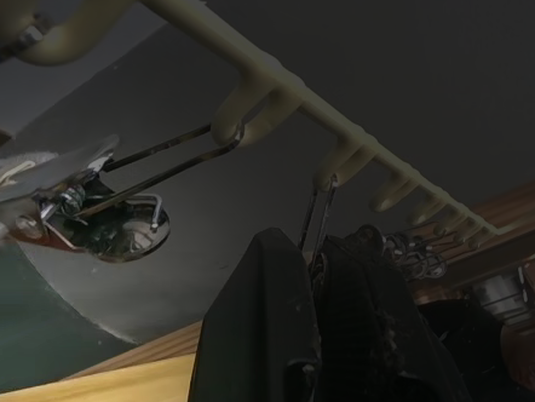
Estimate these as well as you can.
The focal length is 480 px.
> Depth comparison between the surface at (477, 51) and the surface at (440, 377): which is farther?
surface at (477, 51)
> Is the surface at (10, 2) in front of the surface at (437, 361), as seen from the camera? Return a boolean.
False
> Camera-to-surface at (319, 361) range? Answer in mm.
61
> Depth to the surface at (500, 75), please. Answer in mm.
645
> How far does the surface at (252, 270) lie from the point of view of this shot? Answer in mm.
77
